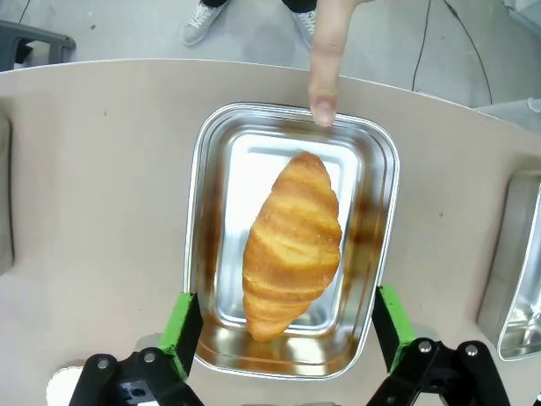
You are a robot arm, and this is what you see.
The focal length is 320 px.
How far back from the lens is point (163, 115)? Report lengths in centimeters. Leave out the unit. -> 23.7
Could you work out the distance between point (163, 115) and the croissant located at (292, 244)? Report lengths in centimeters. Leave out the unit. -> 14.3
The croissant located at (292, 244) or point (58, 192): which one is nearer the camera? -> croissant located at (292, 244)
